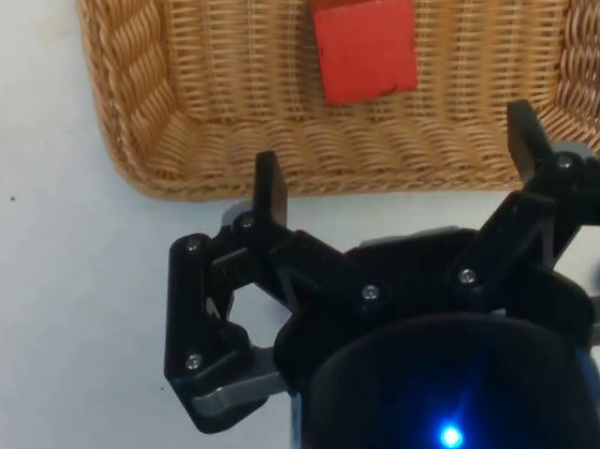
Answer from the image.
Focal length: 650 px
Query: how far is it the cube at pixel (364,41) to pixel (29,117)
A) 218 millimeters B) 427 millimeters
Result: A) 218 millimeters
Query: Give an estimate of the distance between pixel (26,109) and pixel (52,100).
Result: 18 millimeters
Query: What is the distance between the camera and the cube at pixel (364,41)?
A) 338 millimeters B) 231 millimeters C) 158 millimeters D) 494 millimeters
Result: A) 338 millimeters
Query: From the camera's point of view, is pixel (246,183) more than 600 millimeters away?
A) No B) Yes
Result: A) No
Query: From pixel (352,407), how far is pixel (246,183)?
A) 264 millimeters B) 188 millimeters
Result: A) 264 millimeters
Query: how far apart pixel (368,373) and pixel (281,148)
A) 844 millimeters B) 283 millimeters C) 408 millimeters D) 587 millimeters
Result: B) 283 millimeters
